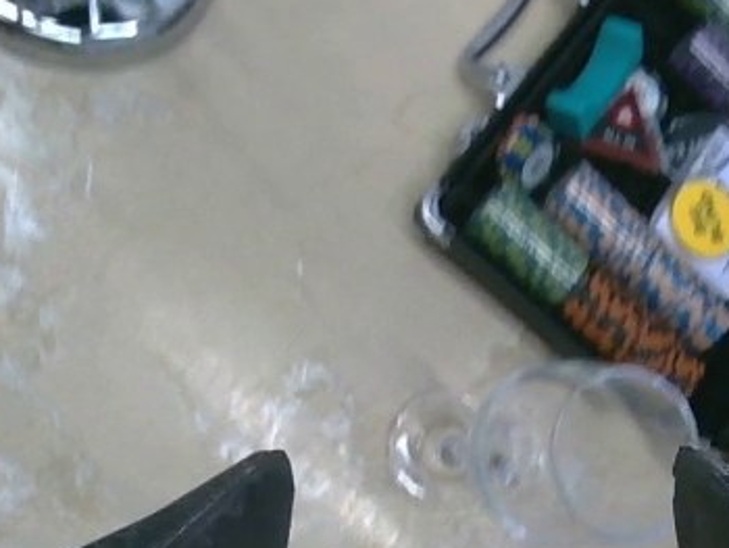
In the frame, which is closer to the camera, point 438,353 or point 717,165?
point 438,353

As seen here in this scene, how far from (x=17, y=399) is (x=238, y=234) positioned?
0.137m

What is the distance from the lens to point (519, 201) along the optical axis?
18.04 inches

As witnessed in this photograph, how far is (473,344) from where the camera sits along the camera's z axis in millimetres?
483

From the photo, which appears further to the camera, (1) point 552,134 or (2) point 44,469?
(1) point 552,134

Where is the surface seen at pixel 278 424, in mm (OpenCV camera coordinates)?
(-46, 81, 447)

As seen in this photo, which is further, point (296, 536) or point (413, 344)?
point (413, 344)

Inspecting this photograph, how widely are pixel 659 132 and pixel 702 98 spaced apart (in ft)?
0.138

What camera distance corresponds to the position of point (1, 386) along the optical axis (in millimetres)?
420

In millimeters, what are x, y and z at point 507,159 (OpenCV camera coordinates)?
(82, -65, 472)

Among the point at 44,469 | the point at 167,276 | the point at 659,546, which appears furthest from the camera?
the point at 659,546

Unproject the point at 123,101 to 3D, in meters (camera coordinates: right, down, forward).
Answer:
(-0.124, -0.089, 0.464)

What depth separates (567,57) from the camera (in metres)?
0.499

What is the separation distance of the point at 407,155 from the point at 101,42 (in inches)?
6.67

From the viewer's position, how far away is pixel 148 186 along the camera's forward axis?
1.502 feet

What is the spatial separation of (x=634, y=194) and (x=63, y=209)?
1.076 ft

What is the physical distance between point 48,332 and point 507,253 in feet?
0.787

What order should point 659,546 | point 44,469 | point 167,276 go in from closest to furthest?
point 44,469 < point 167,276 < point 659,546

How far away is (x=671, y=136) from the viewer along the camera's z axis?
527 mm

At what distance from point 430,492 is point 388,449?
1.39 inches

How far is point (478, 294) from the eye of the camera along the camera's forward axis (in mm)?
491

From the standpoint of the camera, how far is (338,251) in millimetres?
475

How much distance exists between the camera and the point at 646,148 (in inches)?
20.25
